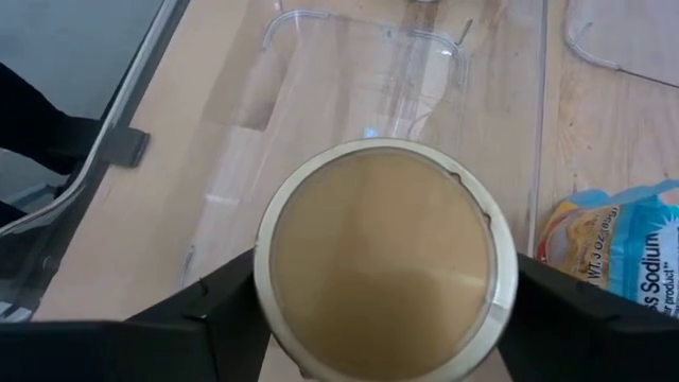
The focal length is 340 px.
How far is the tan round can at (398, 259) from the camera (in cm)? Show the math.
Real span ≈ 5.9 cm
Endpoints: (255, 259), (516, 259)
Span in the image = 516 - 255 = 261 px
Distance from the camera = focal length × real span / span in the image = 340 × 5.9 / 261 = 7.7 cm
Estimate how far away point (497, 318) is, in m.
0.071
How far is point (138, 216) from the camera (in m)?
0.209
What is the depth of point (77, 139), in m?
0.221
